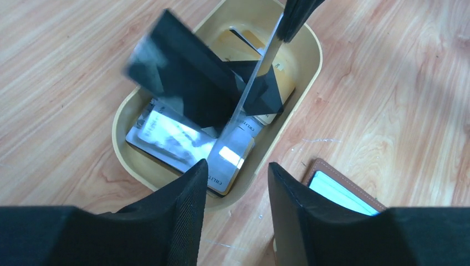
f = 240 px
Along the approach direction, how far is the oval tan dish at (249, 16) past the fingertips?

15.3 cm

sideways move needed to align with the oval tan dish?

right 0.7 cm

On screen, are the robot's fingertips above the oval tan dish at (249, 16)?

no

